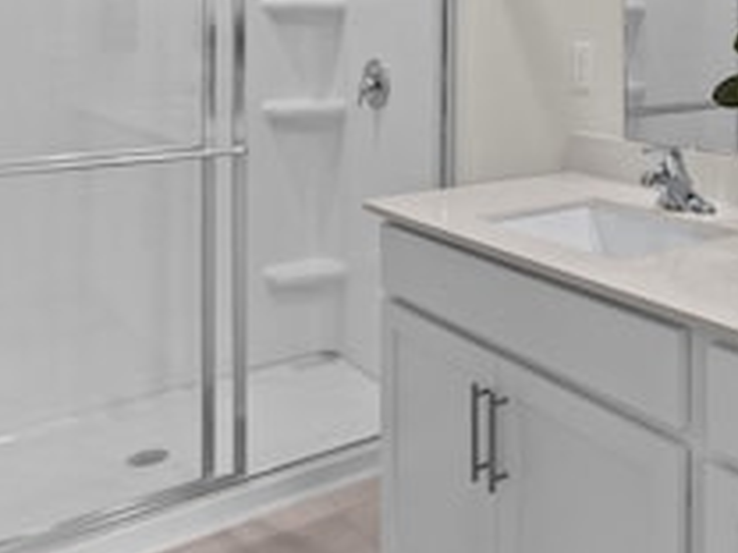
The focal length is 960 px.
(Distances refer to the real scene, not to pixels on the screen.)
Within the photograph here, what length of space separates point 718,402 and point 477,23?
1.70 meters

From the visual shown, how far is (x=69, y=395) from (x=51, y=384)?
52 mm

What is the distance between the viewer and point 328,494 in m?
2.72

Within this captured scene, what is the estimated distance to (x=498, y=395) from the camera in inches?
62.6

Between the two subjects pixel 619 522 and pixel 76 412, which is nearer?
pixel 619 522

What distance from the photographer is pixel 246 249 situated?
275cm

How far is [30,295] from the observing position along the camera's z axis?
283 centimetres

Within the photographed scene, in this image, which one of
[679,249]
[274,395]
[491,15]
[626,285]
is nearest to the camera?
[626,285]

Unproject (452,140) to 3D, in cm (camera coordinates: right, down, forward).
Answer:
(25, -39, 273)

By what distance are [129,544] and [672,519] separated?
159cm

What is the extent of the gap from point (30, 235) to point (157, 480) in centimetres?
72

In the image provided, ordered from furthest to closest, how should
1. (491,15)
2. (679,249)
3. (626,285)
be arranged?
(491,15), (679,249), (626,285)

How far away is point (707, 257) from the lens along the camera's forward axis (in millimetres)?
1445

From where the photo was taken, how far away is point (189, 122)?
8.58 ft

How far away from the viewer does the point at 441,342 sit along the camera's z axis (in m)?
1.75

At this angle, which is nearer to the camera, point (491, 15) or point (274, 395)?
point (491, 15)

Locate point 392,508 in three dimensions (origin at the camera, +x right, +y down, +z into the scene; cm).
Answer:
(7, 44, 199)

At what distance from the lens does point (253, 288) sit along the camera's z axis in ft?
9.52

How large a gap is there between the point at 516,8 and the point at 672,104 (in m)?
0.62

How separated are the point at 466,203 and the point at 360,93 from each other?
108cm

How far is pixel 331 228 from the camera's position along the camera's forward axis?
3060mm

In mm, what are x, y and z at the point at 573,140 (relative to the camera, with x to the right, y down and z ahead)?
(505, -334, 2303)
